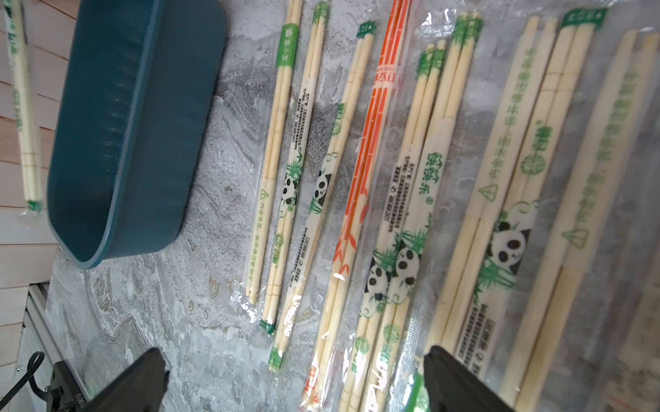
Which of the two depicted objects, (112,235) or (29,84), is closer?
(29,84)

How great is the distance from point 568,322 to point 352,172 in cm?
11.0

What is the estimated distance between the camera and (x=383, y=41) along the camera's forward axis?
16.1 centimetres

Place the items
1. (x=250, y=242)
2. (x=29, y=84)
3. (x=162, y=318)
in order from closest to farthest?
(x=29, y=84) → (x=250, y=242) → (x=162, y=318)

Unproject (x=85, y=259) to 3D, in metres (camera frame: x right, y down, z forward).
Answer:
(-0.195, 0.040, 0.197)

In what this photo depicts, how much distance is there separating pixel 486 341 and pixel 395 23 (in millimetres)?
152

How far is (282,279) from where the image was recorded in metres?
0.18

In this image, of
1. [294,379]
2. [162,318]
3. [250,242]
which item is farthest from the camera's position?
[162,318]

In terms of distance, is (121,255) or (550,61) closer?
(550,61)

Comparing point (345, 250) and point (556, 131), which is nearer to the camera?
point (556, 131)

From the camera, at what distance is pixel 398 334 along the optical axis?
0.14 meters

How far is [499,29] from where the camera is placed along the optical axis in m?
0.14

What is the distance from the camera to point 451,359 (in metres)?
0.09

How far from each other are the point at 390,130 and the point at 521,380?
0.12m

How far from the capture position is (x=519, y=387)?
119 mm

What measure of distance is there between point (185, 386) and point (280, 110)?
226mm

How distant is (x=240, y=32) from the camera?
0.22m

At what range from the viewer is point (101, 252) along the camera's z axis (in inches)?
6.95

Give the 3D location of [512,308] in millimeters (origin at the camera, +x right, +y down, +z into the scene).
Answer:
(75, 40, 123)

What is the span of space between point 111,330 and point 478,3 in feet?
1.37

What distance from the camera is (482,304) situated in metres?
0.13

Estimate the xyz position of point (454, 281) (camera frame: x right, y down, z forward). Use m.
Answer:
(0.056, 0.032, 0.132)

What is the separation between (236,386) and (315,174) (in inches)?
6.09
